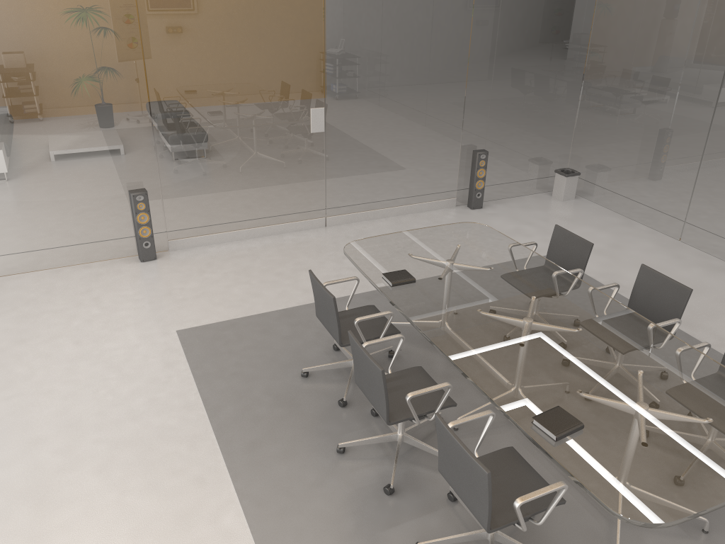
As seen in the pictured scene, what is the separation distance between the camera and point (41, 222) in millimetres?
5753

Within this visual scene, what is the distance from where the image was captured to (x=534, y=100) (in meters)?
7.54

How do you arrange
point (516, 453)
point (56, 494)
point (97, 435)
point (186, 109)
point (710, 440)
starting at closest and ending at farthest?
point (710, 440) → point (516, 453) → point (56, 494) → point (97, 435) → point (186, 109)

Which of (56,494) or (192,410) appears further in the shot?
(192,410)

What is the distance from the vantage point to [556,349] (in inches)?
141

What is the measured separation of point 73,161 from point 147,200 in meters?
0.70

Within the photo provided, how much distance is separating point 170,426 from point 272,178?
320 centimetres

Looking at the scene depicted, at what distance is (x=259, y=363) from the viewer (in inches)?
183

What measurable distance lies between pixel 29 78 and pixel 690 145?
635 cm

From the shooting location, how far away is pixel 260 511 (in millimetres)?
3404

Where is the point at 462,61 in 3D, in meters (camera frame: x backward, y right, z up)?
(-6.90, 1.10, 2.31)

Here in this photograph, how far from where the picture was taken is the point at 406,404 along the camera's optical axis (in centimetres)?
358

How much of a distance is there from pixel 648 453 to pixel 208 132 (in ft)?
15.6

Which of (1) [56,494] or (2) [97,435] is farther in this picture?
(2) [97,435]

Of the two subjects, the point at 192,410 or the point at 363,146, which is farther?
the point at 363,146

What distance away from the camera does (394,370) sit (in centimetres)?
459

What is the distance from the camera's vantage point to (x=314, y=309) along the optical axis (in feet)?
17.6

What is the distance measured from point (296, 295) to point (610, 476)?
11.2 feet

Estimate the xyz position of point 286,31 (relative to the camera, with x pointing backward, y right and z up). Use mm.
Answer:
(-5963, -723, 2283)

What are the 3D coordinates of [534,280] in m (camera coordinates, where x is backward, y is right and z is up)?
(-4.35, 1.20, -0.06)

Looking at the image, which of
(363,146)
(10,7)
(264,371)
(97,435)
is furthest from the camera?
(363,146)

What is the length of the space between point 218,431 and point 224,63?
3514 mm

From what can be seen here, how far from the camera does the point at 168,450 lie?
3.81 metres
